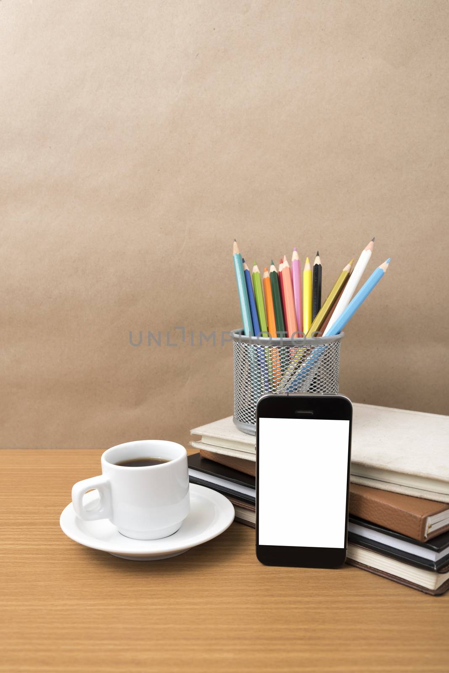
Depth reading at the white coffee cup?
A) 100.7 centimetres
B) 221.1 centimetres
C) 45.9 centimetres
D) 20.9 centimetres
Answer:
C) 45.9 centimetres
How far away from the viewer does the colored pencil at (351, 284) sit?
A) 254.8 centimetres
B) 116.1 centimetres
C) 52.9 centimetres
D) 559.1 centimetres
Answer:
C) 52.9 centimetres
Could you estimate how far the light blue pencil at (335, 329) is from the camera?
A) 53.2 centimetres
B) 76.8 centimetres
Answer:
A) 53.2 centimetres
At what distance from the camera does the black smartphone appear?
A) 26.6 centimetres
B) 46.5 centimetres
Answer:
B) 46.5 centimetres
What distance is there between the light blue pencil at (335, 329) and the white saucer at (175, 544)?
A) 34.1 centimetres
B) 19.7 centimetres
Answer:
B) 19.7 centimetres
What is the distance between the camera and the metal mesh pencil holder?
A) 53.1 centimetres
B) 104.9 centimetres
Answer:
A) 53.1 centimetres
